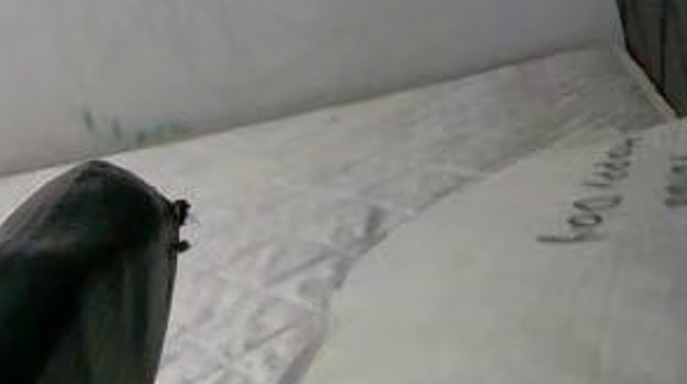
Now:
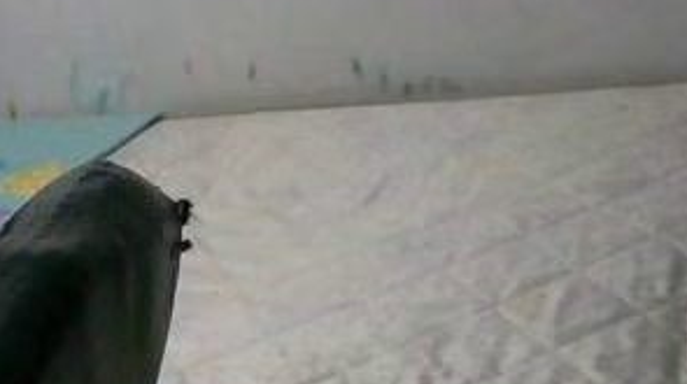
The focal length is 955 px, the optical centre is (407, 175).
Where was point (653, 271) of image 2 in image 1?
[352, 222]
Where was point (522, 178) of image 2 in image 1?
[242, 180]
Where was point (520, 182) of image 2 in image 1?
[240, 184]
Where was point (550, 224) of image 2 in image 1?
[265, 207]
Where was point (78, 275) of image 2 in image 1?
on the gripper
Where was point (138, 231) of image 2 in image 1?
on the gripper
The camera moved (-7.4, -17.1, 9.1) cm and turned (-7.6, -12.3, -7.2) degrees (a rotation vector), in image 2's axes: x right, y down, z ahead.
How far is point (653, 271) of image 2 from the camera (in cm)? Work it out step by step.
Match in image 1: (352, 222)
Lens distortion: small
Corrected for the turn = (352, 222) rotated by (7.6, 12.3, 7.2) degrees = (561, 100)
Disparity in y = 100 - 271 = -171 px
Pixels from centre = 100 - 175 = -75 px
Depth = (focal length * move down - pixels from centre * move ahead) / disparity = (955 * (-17.1) - (-75) * 9.1) / (-171) = (-16330.5 - (-682.5)) / (-171) = -15648 / (-171) = 91.5 cm
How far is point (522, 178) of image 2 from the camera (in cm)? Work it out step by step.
Match in image 1: (242, 180)
Lens distortion: small
Corrected for the turn = (242, 180) rotated by (7.6, 12.3, 7.2) degrees = (457, 45)
Disparity in y = 45 - 178 = -133 px
Pixels from centre = 45 - 175 = -130 px
Depth = (focal length * move down - pixels from centre * move ahead) / disparity = (955 * (-17.1) - (-130) * 9.1) / (-133) = (-16330.5 - (-1183)) / (-133) = -15147.5 / (-133) = 113.9 cm
